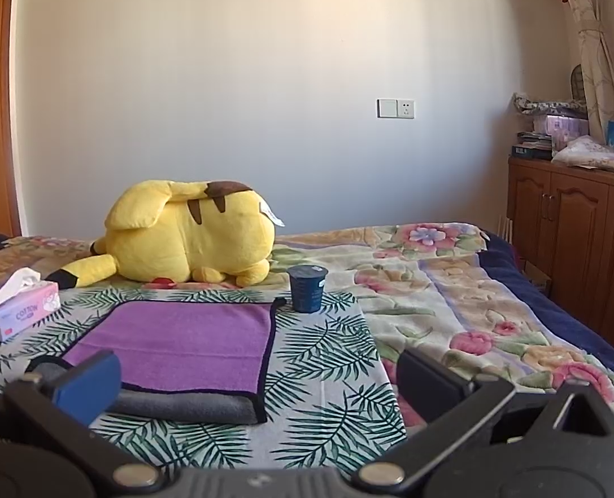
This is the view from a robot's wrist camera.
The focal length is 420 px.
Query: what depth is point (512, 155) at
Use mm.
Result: 1806 mm
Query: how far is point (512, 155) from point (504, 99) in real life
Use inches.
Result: 11 in
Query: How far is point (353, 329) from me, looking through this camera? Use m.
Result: 0.63 m
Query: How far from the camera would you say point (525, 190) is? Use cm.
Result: 171 cm
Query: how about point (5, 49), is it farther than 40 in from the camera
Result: yes
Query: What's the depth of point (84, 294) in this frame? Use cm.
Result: 73 cm
